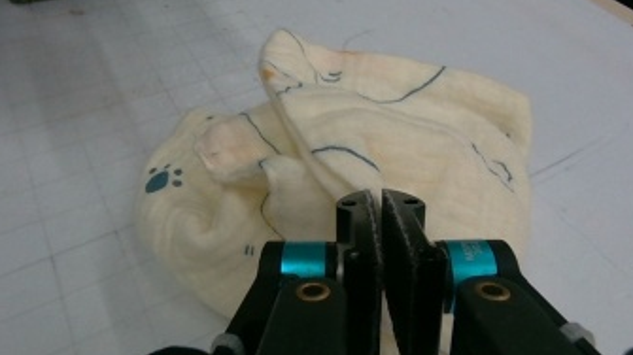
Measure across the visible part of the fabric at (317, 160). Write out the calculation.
Real size: about 16.1 cm
Opposite edges: (138, 198), (530, 116)
Size in pixels = sqrt((530 - 138)^2 + (198 - 116)^2) = 400 px
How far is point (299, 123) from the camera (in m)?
0.111
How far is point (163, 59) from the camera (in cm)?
23.7
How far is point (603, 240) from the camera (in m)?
0.186
